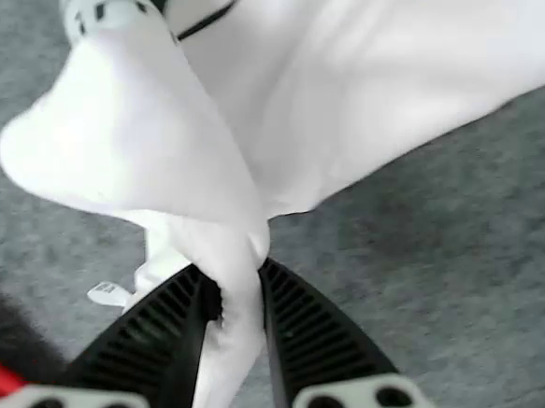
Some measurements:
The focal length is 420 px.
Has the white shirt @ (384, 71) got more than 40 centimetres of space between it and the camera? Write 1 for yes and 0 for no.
0
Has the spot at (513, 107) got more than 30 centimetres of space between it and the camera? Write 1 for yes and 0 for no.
0
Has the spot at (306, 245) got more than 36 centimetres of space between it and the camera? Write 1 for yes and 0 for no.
0
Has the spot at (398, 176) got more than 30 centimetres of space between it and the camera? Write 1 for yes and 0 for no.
0
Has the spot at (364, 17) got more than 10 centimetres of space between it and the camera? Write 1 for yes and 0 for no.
1
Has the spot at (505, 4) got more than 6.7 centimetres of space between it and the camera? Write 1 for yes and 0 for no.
1
